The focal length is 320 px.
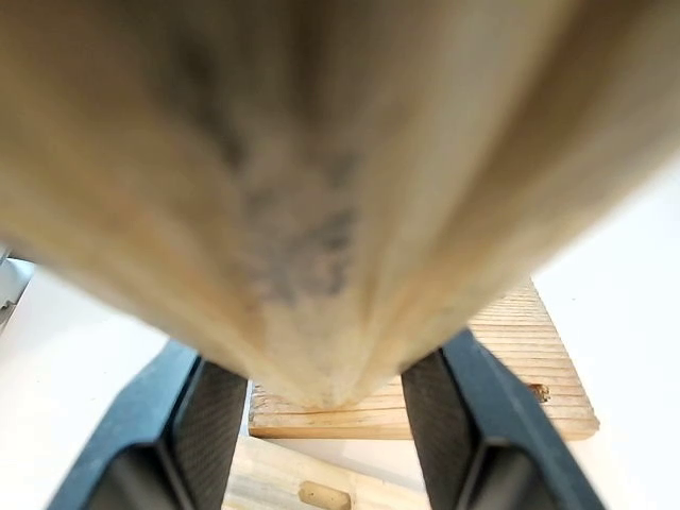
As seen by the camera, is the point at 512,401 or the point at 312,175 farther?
the point at 512,401

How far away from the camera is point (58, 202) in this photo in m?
0.042

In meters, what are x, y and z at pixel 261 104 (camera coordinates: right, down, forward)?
(-0.008, -0.019, 0.036)

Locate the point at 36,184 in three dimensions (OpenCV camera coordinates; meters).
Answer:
(-0.038, -0.011, 0.041)

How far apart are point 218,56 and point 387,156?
2.1cm

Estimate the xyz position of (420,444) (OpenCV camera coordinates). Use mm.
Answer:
(21, 42, 78)

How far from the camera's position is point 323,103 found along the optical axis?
3.5cm

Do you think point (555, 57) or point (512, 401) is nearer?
point (555, 57)

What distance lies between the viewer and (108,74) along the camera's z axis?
0.034 meters

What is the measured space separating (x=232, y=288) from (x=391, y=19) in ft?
0.139

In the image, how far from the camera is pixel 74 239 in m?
0.046

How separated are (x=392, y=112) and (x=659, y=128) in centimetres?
3.5

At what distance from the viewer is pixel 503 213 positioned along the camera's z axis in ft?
0.153

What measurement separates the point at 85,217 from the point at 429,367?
0.068m

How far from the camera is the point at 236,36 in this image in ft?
0.105

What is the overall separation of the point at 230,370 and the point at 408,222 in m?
0.056

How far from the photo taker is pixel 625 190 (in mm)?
48

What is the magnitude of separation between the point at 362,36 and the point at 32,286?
314mm

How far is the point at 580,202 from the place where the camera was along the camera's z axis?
48mm

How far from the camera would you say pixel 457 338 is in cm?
7.2
